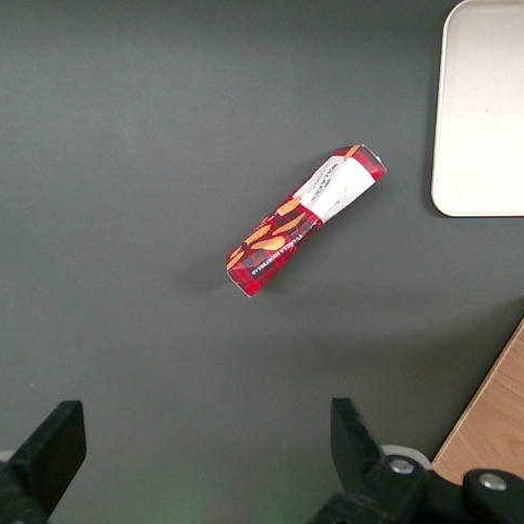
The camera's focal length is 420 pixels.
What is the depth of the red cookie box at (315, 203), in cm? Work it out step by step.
Physical size ≈ 20.9 cm
Opposite edges: (233, 280), (371, 152)
Size in pixels = √((371 − 233)² + (280 − 152)²) = 188 px
Depth = focal length × physical size / size in pixels = 420 × 20.9 / 188 = 46.7 cm
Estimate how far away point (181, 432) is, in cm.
64.3
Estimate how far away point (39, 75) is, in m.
0.544
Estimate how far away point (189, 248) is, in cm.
58.7
